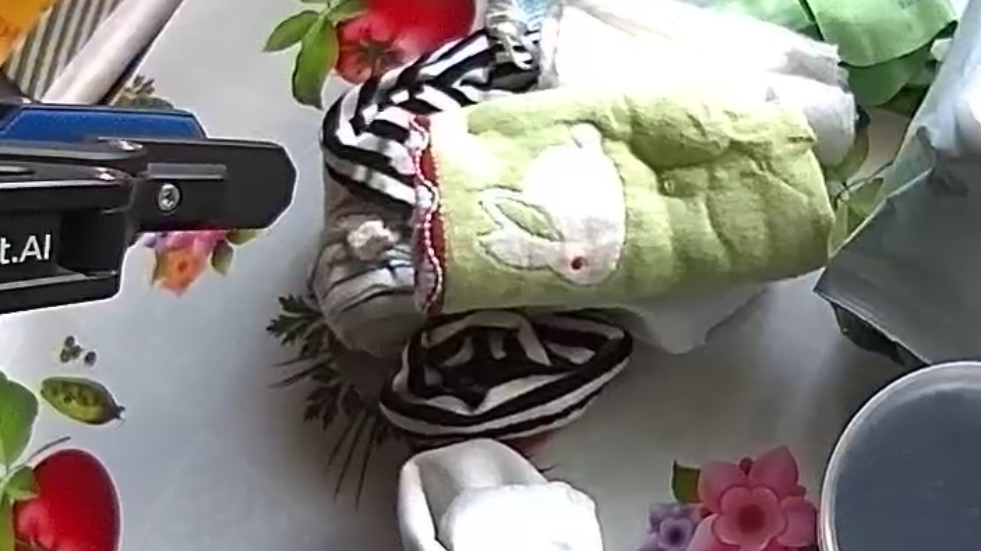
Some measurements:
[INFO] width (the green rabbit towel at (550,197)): 5.5 centimetres
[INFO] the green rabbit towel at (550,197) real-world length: 10.6 centimetres
